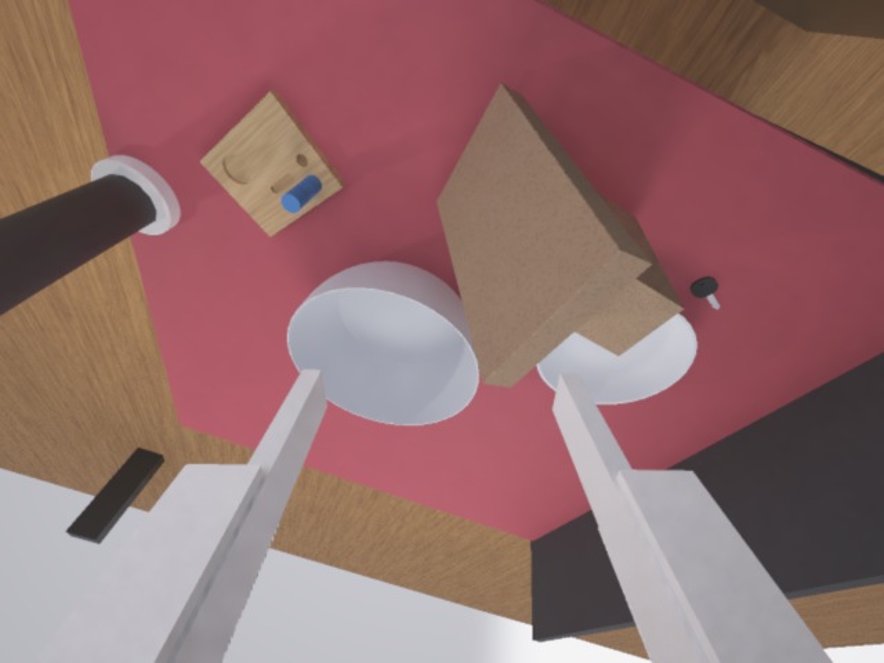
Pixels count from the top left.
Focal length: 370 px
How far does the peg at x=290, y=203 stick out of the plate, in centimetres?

Roughly 5.3 cm

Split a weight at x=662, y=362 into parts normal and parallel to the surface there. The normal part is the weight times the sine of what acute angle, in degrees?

Roughly 45°

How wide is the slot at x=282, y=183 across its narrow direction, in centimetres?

Roughly 0.9 cm

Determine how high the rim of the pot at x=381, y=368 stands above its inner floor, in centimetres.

Roughly 9.4 cm

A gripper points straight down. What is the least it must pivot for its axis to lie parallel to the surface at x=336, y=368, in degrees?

Roughly 13°

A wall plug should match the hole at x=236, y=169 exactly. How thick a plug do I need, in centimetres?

Roughly 3.1 cm

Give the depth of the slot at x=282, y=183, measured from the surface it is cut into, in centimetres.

Roughly 0.5 cm

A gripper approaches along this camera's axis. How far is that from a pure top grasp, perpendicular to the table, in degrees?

Roughly 43°

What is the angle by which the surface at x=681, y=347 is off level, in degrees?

Roughly 55°

